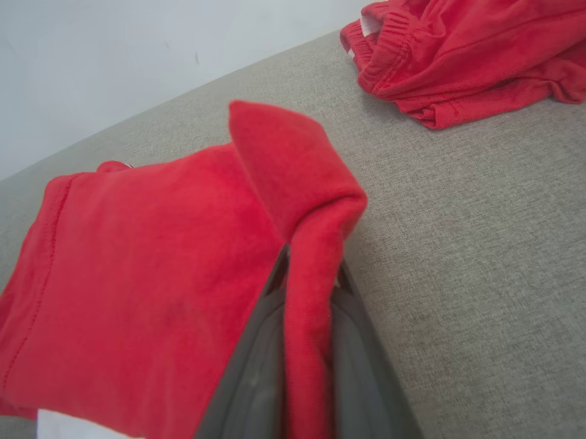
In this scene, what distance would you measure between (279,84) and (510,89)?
0.19m

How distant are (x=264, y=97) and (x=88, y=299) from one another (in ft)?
0.68

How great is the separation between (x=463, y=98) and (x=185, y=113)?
0.848 ft

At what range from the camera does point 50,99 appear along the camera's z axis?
1.863ft

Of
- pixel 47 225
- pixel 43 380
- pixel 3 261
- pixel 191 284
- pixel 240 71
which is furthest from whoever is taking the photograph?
pixel 240 71

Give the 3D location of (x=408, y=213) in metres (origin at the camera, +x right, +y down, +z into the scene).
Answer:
(0.058, -0.003, 0.147)

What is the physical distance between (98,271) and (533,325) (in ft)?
0.61

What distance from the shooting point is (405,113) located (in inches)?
7.50

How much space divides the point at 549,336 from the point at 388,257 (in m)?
0.07

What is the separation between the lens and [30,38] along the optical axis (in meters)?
0.51

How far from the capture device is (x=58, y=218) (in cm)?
17.7

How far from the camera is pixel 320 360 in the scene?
6.6 centimetres

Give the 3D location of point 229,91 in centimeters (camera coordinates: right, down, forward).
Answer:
(-6.4, -13.0, 32.1)

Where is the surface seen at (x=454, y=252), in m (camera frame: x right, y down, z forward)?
(0.073, 0.015, 0.127)

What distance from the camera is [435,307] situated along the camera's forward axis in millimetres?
117

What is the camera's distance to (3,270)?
0.25 metres

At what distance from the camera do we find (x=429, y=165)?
0.16 m

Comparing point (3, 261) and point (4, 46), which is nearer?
point (3, 261)

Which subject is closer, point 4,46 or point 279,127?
point 279,127

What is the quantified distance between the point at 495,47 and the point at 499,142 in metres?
0.05

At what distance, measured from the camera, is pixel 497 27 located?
0.14 meters

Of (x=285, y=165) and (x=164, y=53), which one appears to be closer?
(x=285, y=165)

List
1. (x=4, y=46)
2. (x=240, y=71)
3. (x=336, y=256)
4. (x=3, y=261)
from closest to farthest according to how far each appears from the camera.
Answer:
1. (x=336, y=256)
2. (x=3, y=261)
3. (x=240, y=71)
4. (x=4, y=46)
